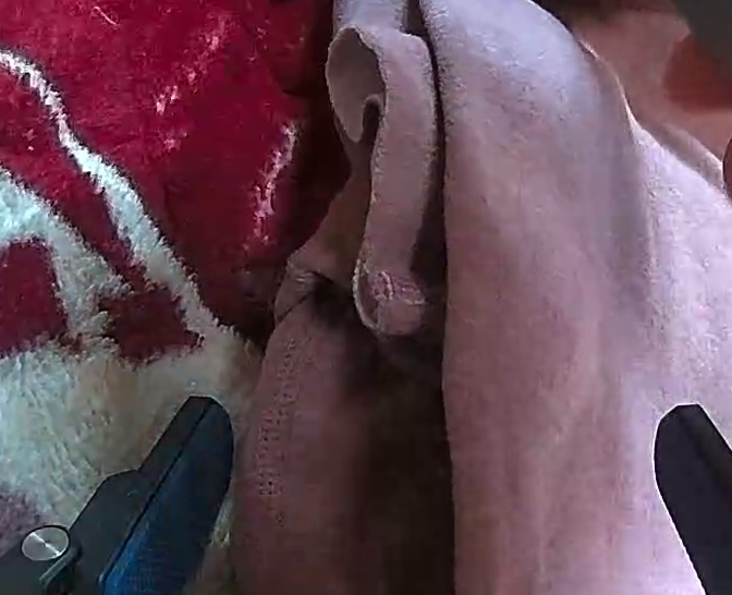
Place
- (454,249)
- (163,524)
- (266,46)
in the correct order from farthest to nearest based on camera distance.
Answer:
(266,46)
(454,249)
(163,524)

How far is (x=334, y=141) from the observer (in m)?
0.169

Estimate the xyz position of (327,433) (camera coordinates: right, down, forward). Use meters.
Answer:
(-0.007, 0.023, 0.111)

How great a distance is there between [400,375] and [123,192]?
0.072 metres

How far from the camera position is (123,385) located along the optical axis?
0.117 meters

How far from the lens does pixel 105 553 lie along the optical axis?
0.251 feet

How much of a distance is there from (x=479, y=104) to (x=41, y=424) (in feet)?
0.314

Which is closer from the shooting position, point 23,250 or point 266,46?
point 23,250

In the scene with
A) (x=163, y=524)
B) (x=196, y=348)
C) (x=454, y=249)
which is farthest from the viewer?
(x=196, y=348)

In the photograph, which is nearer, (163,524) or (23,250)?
(163,524)

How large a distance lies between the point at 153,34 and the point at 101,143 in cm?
4.5

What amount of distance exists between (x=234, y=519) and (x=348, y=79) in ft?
0.275

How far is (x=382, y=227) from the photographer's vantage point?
4.21 inches

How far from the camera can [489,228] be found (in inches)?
4.28

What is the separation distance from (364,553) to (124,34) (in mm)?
139

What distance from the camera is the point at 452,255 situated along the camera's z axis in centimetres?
10.8

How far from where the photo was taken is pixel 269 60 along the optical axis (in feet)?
0.564

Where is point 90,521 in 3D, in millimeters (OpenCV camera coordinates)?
(-38, 30, 82)

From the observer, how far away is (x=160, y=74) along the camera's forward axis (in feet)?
0.527

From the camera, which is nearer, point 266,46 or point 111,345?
point 111,345

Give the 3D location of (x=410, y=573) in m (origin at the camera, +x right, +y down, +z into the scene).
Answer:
(0.007, 0.047, 0.107)

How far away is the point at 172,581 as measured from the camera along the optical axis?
0.291 ft

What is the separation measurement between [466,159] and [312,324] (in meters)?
0.039
